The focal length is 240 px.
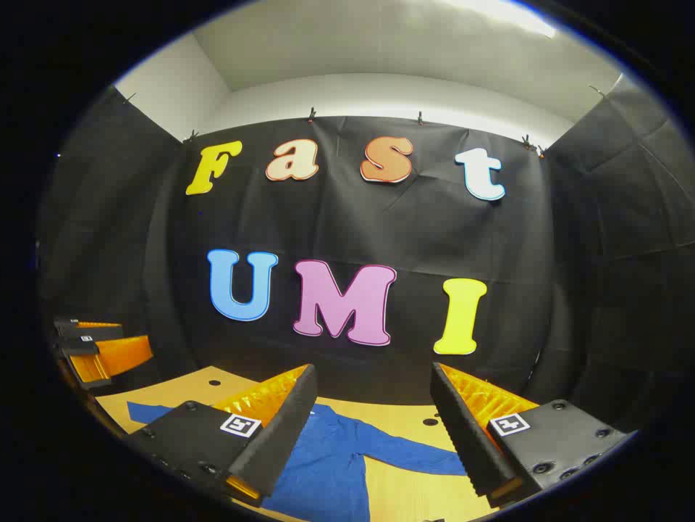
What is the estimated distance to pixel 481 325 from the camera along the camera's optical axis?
69.3cm

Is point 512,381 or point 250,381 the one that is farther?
point 250,381

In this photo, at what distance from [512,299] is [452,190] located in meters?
0.512

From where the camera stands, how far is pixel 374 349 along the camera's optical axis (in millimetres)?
747

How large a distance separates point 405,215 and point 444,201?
0.161 m

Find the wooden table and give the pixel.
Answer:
(407,500)

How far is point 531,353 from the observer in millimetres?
637

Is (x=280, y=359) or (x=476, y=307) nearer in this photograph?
(x=476, y=307)

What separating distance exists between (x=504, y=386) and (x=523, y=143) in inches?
49.14

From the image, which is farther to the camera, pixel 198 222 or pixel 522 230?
pixel 198 222

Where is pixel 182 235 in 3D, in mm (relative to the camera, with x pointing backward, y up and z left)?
(-779, 124, 691)

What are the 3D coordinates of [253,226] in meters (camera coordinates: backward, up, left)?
(-0.848, 0.153, 0.373)

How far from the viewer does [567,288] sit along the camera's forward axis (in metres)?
0.577

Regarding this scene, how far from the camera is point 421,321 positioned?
0.727m

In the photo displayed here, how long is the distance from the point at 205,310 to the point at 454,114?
1.515 m

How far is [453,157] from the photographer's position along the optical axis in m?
0.770

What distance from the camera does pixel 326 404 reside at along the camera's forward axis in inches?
28.03

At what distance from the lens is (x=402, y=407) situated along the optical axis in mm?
708
